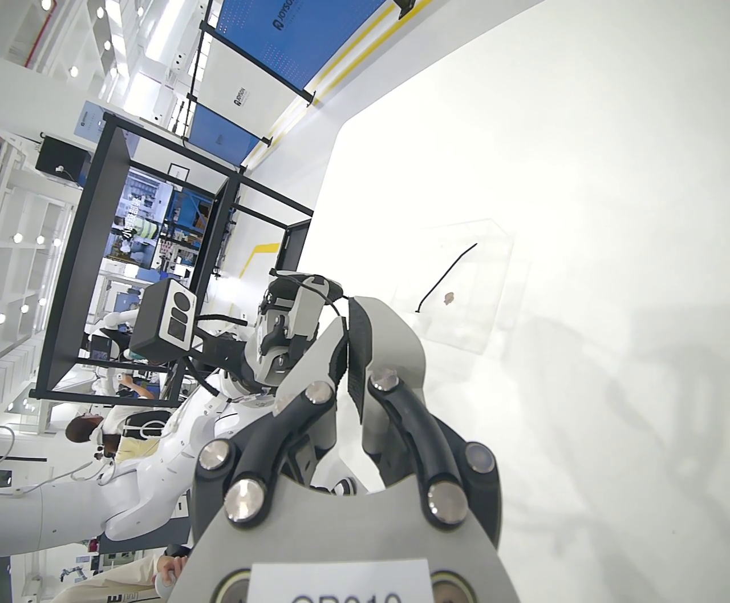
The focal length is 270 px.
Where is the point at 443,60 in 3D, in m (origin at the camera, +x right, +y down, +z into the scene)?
(0.153, -0.398, 0.403)

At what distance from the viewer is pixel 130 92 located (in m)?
3.73

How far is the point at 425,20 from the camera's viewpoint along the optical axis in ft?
5.48

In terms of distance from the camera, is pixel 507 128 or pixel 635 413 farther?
pixel 507 128

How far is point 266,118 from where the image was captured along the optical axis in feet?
11.60

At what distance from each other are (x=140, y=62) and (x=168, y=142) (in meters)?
4.87

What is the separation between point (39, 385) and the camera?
640 mm

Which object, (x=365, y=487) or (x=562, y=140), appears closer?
(x=562, y=140)

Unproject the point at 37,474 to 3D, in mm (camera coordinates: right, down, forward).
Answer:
(-3663, 1921, 3076)

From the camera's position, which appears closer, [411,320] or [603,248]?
[603,248]

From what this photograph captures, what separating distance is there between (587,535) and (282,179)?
354.3cm

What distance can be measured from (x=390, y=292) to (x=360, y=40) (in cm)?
318.3

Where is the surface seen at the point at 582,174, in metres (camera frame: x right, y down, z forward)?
(0.201, -0.116, 0.216)

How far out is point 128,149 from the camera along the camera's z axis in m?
0.85

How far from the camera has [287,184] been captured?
2.95m

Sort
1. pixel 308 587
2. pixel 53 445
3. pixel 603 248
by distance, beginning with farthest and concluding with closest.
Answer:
pixel 53 445, pixel 603 248, pixel 308 587

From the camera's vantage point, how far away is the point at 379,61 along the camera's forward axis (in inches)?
80.33

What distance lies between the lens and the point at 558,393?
200 mm

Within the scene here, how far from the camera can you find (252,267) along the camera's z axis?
10.436 ft

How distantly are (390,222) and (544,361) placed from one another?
0.913ft

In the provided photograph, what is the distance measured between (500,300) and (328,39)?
3308 millimetres

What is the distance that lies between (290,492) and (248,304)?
310.4 cm

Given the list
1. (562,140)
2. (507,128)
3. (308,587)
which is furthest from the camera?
(507,128)
